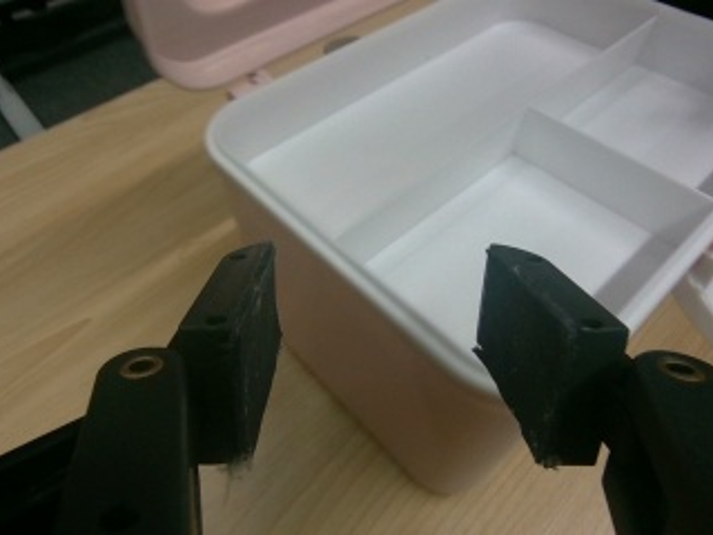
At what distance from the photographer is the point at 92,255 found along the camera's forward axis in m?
0.307

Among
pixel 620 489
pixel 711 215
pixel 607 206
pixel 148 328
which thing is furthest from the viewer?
pixel 148 328

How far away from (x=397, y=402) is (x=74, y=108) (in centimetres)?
159.2

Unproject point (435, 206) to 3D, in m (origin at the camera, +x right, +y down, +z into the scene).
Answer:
(0.032, -0.025, 0.197)

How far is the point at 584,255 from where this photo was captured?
0.185 m

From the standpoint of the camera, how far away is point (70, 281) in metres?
0.293

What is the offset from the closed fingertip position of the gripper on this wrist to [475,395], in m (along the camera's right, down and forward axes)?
(0.024, 0.023, 0.003)

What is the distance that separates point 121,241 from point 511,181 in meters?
0.246

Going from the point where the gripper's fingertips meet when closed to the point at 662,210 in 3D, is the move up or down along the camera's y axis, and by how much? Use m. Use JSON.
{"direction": "up", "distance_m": 0.029}

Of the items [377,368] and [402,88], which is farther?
[402,88]

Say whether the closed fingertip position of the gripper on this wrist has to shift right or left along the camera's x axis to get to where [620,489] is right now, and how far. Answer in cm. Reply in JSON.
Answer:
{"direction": "right", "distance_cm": 3.3}

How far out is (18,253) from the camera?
0.308 m

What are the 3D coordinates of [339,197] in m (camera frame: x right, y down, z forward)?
(-0.007, -0.029, 0.197)

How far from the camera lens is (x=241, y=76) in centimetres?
23.4

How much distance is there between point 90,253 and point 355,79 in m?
0.207

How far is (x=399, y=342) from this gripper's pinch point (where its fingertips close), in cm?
3.0

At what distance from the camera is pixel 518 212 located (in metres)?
0.198

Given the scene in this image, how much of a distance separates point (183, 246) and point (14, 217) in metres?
0.130

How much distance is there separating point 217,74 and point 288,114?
45 millimetres

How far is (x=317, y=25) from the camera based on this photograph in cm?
25.0

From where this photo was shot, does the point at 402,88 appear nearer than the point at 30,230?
Yes

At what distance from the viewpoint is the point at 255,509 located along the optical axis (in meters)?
0.218

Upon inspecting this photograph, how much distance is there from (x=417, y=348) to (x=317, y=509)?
13.1 cm

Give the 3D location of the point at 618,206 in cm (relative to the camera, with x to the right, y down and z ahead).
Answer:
(10.3, -2.4, 19.5)

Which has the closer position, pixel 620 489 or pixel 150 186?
pixel 620 489

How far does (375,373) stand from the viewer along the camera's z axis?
18.1 cm

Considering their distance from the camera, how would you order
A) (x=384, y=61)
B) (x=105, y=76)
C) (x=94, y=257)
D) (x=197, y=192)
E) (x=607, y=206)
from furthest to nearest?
(x=105, y=76) > (x=197, y=192) > (x=94, y=257) > (x=384, y=61) > (x=607, y=206)
